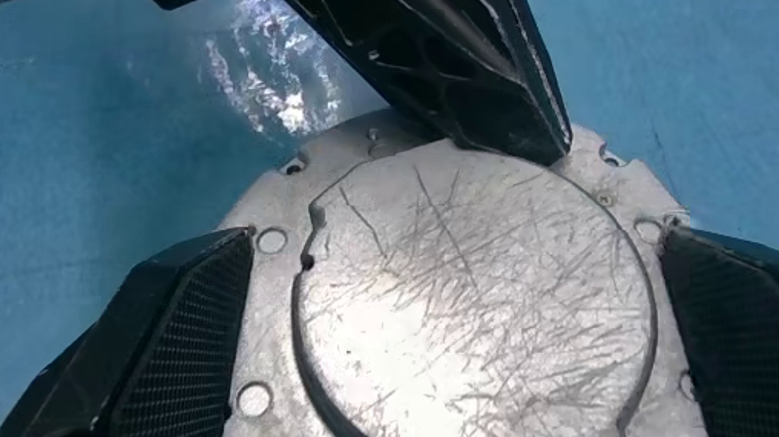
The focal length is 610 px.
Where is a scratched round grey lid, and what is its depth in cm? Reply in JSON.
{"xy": [476, 310], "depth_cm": 8.9}
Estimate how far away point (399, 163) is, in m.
0.105
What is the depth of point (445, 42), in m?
0.097
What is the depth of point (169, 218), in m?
0.153
